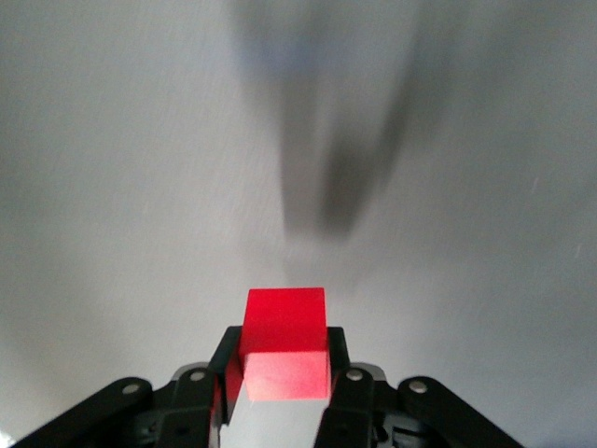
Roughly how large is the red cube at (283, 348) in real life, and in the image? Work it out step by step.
Real span: about 4.6 cm
Endpoints: (282, 288), (285, 399)
Span in pixels = sqrt((285 - 282)^2 + (399 - 288)^2) = 111 px
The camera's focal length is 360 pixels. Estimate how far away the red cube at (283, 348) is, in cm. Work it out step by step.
Distance = focal length * real span / span in pixels = 360 * 4.6 / 111 = 14.9 cm
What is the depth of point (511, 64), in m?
0.145
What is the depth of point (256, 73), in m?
0.153
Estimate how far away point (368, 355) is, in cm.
27.4
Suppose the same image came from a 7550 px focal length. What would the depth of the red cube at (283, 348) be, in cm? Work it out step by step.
Distance = focal length * real span / span in pixels = 7550 * 4.6 / 111 = 312.9 cm
